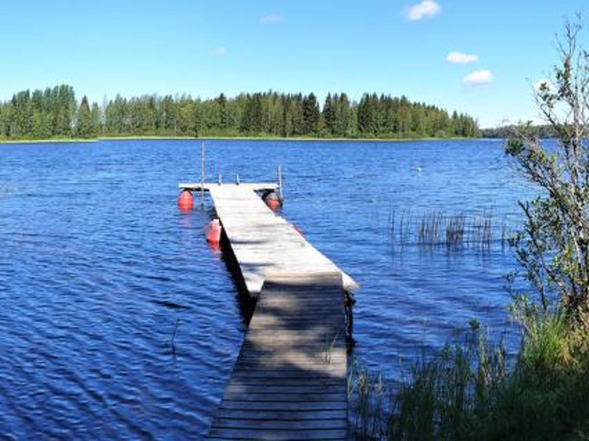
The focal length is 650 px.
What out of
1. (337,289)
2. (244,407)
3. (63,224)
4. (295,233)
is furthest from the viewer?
(63,224)

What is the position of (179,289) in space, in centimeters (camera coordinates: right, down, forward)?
(-347, 208, 1967)

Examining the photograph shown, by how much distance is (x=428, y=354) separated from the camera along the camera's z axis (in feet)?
45.0

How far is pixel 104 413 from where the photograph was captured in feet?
35.7

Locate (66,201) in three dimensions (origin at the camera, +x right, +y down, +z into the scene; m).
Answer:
(-15.61, -1.33, 44.69)

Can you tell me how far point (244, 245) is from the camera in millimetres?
20625

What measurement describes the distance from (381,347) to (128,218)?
25.0 meters

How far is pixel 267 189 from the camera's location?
4353cm

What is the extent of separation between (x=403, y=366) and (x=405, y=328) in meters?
2.82

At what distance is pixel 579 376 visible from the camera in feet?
27.1

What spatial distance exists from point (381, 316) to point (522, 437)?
32.2 ft

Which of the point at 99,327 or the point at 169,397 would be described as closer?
the point at 169,397

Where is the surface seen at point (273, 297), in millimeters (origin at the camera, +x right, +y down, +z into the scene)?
(-439, 1655, 13938)

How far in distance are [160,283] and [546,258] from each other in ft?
40.9

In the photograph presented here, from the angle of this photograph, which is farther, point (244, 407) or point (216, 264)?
point (216, 264)

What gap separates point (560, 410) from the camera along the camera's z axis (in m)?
7.27

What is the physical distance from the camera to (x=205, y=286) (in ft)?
66.0

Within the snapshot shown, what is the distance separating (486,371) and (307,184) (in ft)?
161

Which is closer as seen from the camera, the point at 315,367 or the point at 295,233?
the point at 315,367

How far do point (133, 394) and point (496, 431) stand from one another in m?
6.91

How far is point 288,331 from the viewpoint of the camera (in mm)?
11875

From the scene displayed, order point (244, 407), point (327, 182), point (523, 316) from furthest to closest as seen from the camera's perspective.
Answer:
point (327, 182), point (523, 316), point (244, 407)

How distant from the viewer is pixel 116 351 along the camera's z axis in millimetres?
13945
